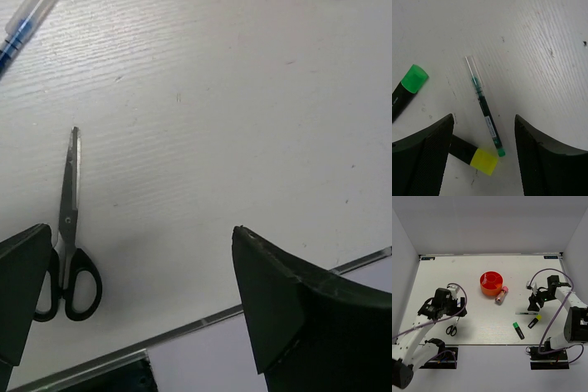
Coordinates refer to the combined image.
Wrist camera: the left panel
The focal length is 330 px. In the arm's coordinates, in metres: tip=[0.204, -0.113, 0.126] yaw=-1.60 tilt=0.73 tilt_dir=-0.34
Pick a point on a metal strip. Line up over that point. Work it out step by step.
Metal strip: pixel (224, 313)
Going straight down, the gripper lands at: (106, 189)
Gap right in the image ≈ 0.111 m
Gap up in the image ≈ -0.127 m
Image right, in the arm's axes = (cos(yaw), sin(yaw)) = (cos(-1.60), sin(-1.60)) = (-0.029, -1.000)
Image up, in the arm's axes = (-sin(yaw), cos(yaw)) = (1.000, -0.029)
Move = gap right * image right + gap up * image up = 0.111 * (-0.029, -1.000) + (-0.127) * (1.000, -0.029) = (-0.130, -0.107) m
New position = tip + move = (0.204, -0.113) + (-0.130, -0.107) = (0.074, -0.220) m
Distance to move = sqrt((-0.130)^2 + (-0.107)^2) = 0.168 m
Lined up before moving (within 0.02 m)? 0.168 >= 0.02, so no
